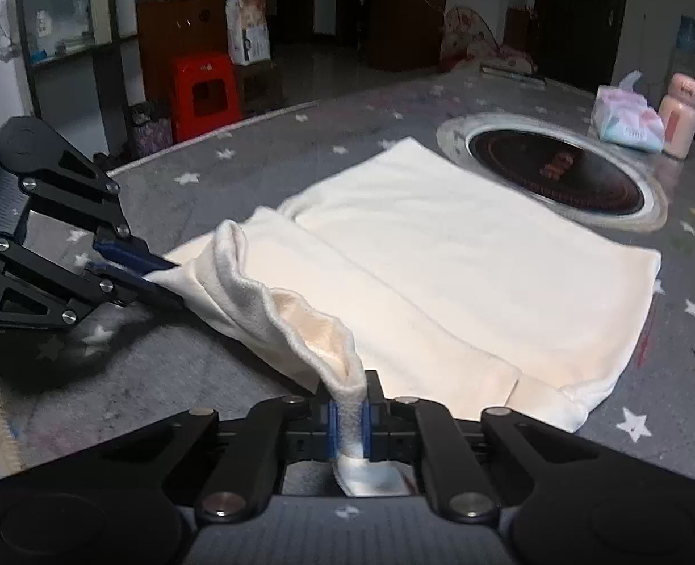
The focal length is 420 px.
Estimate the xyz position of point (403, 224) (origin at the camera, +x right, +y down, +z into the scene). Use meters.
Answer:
(0.044, -0.046, 0.328)

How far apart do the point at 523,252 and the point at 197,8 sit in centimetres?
229.6

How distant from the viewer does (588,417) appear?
0.660 feet

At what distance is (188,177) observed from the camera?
39.4 cm

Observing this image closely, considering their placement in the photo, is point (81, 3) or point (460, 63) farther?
point (460, 63)

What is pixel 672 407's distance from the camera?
0.20 m

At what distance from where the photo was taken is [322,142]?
469 millimetres

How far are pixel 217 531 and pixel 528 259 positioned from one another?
0.30 meters

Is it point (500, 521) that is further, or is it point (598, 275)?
point (598, 275)

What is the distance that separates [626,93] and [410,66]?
3.58 metres

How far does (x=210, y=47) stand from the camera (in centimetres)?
197.8

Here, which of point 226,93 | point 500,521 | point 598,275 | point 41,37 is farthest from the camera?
point 226,93

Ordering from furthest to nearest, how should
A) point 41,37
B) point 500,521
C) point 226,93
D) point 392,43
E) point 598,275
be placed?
point 392,43 > point 226,93 > point 41,37 > point 598,275 > point 500,521

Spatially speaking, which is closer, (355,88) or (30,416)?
(30,416)

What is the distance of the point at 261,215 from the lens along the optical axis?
30.5cm

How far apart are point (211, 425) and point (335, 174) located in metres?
0.34

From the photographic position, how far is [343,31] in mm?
4249

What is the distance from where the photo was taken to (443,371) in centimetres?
21.0

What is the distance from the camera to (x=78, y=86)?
142.7cm

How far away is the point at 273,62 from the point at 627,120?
207.6 cm

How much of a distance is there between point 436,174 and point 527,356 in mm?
223

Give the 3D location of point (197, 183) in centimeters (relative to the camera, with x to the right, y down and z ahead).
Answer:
(-14.7, -9.7, 38.7)

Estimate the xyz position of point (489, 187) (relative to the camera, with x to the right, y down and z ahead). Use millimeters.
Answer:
(135, -91, 381)
